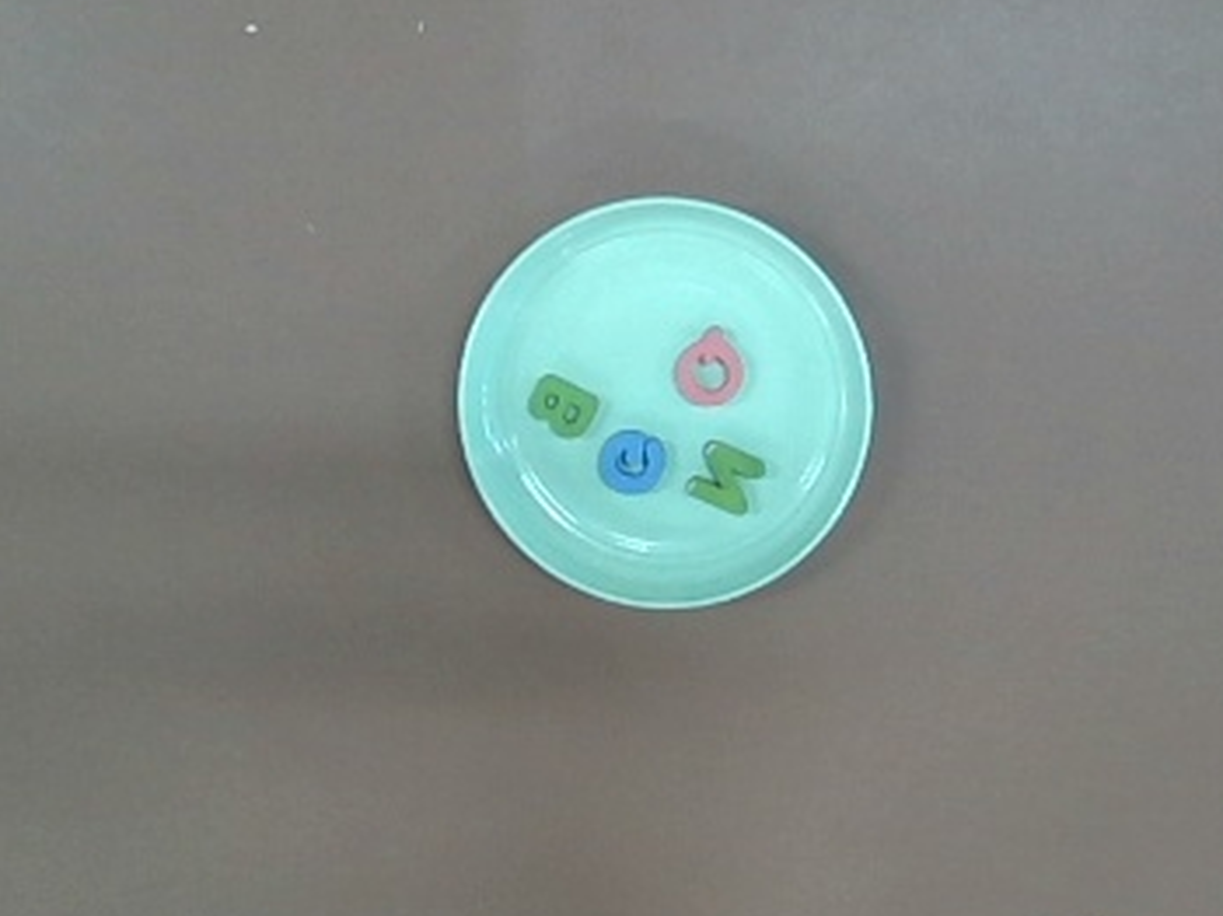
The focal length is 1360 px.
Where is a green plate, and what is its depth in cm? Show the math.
Pixel: (665, 372)
Endpoints: (459, 403), (871, 403)
Apparent size = 871 - 459 = 412 px
Real size: about 19.8 cm
Distance = focal length * real size / apparent size = 1360 * 19.8 / 412 = 65.4 cm
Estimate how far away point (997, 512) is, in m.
0.676
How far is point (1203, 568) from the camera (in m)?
0.678
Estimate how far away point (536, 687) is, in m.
0.700
